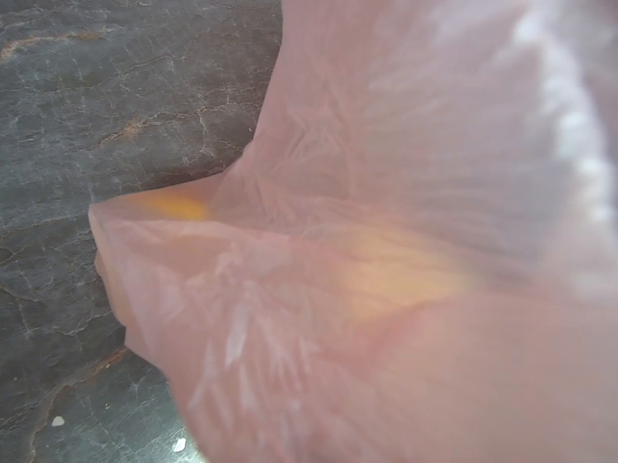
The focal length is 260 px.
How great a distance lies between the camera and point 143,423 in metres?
0.182

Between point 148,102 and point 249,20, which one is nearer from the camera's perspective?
point 148,102

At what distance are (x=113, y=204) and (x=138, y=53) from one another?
0.154m

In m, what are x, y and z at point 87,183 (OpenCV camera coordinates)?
(-0.184, -0.037, 0.208)

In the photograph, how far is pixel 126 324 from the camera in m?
0.186

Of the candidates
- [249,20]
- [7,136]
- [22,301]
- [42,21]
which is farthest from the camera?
[249,20]

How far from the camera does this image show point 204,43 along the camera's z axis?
280 millimetres

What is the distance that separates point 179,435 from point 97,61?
0.311 meters

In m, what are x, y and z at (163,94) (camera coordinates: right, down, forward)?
(-0.144, -0.126, 0.249)

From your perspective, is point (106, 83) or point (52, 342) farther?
point (106, 83)

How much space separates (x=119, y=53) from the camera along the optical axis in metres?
0.245

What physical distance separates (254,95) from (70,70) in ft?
0.547

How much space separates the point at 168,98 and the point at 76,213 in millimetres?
129

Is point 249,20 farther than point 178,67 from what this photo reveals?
Yes

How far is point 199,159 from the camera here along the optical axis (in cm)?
24.5

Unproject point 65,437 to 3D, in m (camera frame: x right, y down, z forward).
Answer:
(-0.162, 0.128, 0.166)

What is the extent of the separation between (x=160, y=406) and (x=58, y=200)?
0.557ft

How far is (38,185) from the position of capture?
0.196 m

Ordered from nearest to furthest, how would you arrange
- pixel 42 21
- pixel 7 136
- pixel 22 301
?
pixel 22 301, pixel 7 136, pixel 42 21

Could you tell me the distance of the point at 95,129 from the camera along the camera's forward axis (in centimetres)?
22.0

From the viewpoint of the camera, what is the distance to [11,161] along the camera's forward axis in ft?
0.635

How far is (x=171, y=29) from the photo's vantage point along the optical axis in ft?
0.886

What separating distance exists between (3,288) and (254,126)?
9.22 inches
